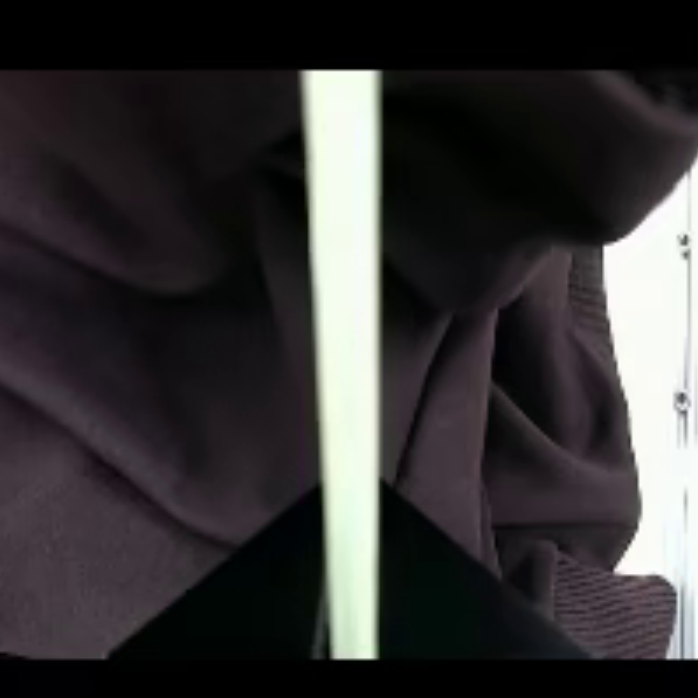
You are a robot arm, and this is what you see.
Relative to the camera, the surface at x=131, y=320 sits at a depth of 275 millimetres.
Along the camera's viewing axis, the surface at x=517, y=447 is 296 millimetres out.
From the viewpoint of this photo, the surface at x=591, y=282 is 343 millimetres away.
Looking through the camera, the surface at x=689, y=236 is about 367 millimetres away.
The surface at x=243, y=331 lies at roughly 274 millimetres from the camera.
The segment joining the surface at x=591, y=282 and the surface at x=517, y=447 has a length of 86 millimetres.
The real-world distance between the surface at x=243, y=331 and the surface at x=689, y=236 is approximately 207 millimetres.
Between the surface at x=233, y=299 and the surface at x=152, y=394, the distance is 40 millimetres.
